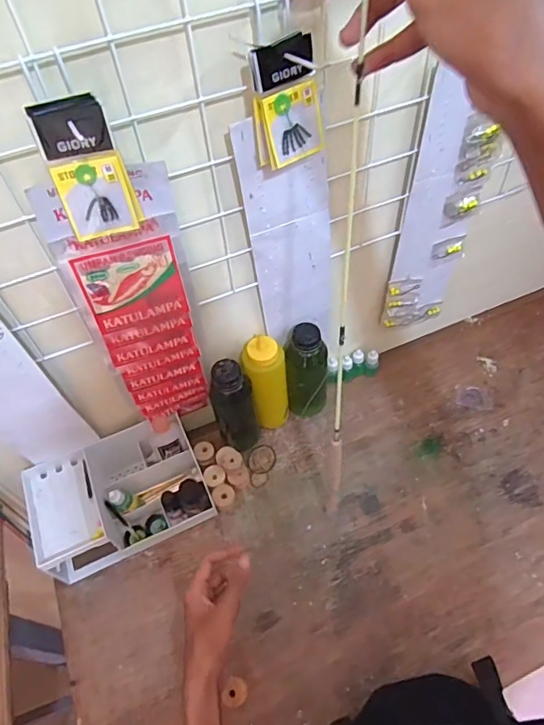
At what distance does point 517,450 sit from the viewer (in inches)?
30.52

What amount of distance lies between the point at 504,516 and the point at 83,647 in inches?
23.83

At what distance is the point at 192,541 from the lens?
0.715m

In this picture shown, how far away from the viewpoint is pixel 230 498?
739mm

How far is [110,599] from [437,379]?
61.5cm

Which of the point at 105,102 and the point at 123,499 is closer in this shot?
the point at 105,102

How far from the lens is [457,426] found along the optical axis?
80.0 centimetres

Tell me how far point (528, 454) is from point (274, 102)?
640mm

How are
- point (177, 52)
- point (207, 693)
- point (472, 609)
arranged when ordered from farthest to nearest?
point (472, 609) → point (207, 693) → point (177, 52)

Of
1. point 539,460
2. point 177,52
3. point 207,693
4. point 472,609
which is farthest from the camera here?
point 539,460

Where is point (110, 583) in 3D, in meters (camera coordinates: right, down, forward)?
(-0.224, 0.308, 0.692)

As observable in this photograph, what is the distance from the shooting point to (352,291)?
0.734 m

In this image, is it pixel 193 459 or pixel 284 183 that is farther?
pixel 193 459

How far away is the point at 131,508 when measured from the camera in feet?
2.410

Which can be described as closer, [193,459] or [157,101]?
[157,101]

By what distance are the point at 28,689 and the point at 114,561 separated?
0.621 m

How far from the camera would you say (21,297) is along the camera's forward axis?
0.509 meters

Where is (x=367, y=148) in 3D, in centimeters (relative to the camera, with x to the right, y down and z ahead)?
(10.4, -23.3, 53.9)

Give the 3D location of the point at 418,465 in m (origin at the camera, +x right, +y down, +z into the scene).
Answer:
(0.226, 0.159, 0.766)

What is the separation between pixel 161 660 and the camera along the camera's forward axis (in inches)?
25.33

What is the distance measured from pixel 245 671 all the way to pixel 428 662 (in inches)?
8.94

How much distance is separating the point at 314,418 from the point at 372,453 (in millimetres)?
108

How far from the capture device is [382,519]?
725 mm
